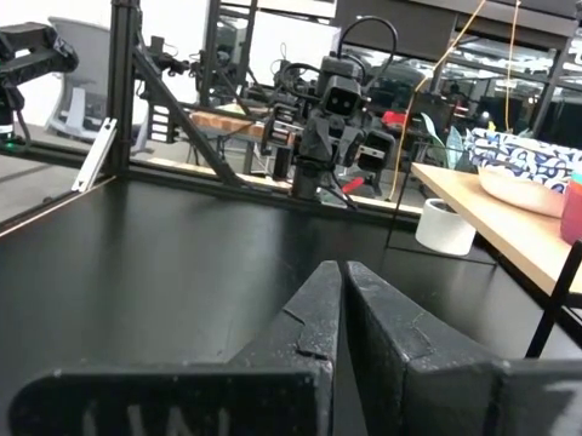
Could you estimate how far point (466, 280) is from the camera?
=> 59.4 cm.
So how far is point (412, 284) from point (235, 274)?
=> 24.6 cm.
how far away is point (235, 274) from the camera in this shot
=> 49.1 cm.
